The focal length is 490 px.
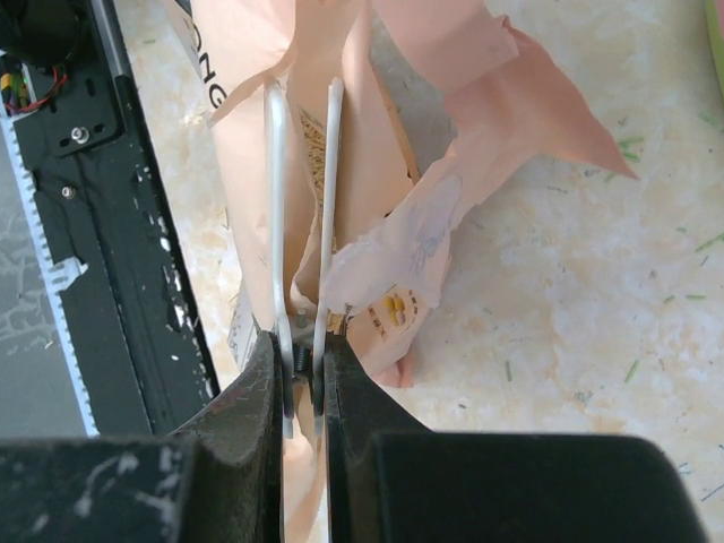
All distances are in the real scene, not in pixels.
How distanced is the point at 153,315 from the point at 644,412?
0.376 metres

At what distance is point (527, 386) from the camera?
1.167ft

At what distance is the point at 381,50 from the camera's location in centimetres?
36.0

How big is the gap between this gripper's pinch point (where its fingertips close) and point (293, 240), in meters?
0.032

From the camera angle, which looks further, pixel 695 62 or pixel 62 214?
pixel 62 214

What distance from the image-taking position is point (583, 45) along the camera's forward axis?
13.31 inches

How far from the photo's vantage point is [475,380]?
14.24 inches

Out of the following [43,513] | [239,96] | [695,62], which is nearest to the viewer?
[43,513]

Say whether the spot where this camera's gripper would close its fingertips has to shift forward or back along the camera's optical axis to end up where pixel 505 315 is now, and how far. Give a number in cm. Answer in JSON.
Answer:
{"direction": "forward", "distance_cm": 20.8}

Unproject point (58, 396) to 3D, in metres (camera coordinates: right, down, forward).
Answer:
(-0.271, 0.112, 0.415)

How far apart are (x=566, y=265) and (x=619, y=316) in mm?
49

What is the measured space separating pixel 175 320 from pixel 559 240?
0.301m

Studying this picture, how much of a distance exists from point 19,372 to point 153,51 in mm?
308

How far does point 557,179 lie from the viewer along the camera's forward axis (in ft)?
1.133

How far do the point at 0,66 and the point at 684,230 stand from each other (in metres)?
0.563

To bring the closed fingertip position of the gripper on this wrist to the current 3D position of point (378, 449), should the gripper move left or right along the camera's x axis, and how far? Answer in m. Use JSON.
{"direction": "right", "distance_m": 0.016}

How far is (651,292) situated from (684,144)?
0.099 m

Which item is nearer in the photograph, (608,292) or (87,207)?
(608,292)

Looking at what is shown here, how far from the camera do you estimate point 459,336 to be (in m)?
0.362

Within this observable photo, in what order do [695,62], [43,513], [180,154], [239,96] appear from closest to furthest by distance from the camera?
[43,513] < [239,96] < [695,62] < [180,154]

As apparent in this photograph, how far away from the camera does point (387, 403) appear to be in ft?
0.301

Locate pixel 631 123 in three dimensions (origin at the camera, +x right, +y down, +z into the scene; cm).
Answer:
(17.8, -9.8, 33.6)

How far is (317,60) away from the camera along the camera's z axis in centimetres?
13.5

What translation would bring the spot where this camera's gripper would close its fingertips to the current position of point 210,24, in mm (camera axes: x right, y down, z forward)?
(-32, -98, 0)

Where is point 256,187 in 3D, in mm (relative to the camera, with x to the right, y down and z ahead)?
(-34, -27, 154)

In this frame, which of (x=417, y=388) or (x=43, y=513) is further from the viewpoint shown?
(x=417, y=388)

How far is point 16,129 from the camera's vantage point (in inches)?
16.06
